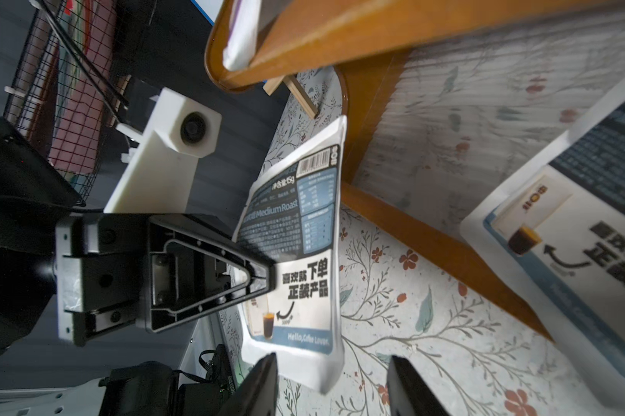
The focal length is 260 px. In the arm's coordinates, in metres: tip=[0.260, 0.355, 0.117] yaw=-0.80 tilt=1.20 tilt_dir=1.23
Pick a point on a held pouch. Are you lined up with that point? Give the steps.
Held pouch: pixel (297, 253)
Spot straight below the gripper: (470, 378)
Error right in the image ≈ -0.023 m
Error up in the image ≈ 0.051 m
Image right, in the arm's axes = (cos(yaw), sin(yaw)) = (cos(-0.80), sin(-0.80)) = (0.697, -0.717)
Image up, in the arm's axes = (-sin(yaw), cos(yaw)) = (0.717, 0.697)
Move = error right · image right + error up · image up = -0.023 · (0.697, -0.717) + 0.051 · (0.717, 0.697) = (0.021, 0.052) m
Target = tip + move = (0.260, 0.355) + (0.021, 0.052) = (0.281, 0.407) m
Length of the move = √(0.021² + 0.052²) = 0.056 m
Lined up (within 0.02 m)? 0.056 ≥ 0.02, so no
